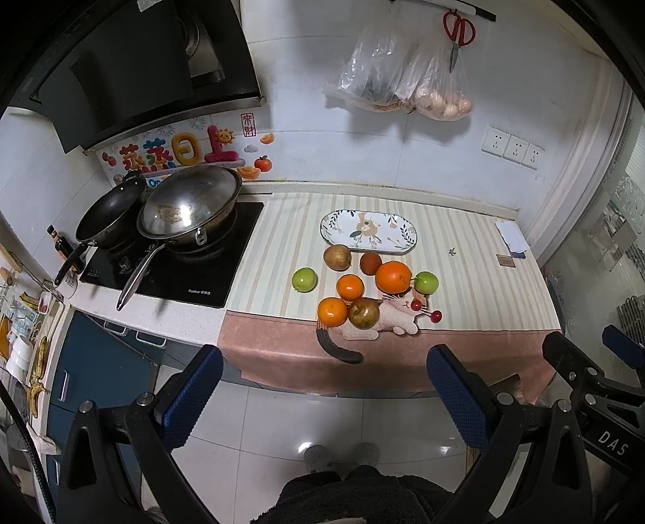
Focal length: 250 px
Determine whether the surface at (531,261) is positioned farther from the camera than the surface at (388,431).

No.

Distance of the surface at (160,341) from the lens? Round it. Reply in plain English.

Looks like 57 cm.

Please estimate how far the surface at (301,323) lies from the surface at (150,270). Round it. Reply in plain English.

The distance is about 49 cm.

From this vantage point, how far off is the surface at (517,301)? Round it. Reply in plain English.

The camera is 55 cm from the surface at (517,301).

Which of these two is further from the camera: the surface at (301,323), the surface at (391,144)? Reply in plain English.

The surface at (391,144) is more distant.

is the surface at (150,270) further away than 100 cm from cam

No.

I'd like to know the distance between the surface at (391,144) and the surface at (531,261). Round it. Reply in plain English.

Best guess: 62 cm.

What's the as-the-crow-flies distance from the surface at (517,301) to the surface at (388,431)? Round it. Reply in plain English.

Straight line: 86 cm.

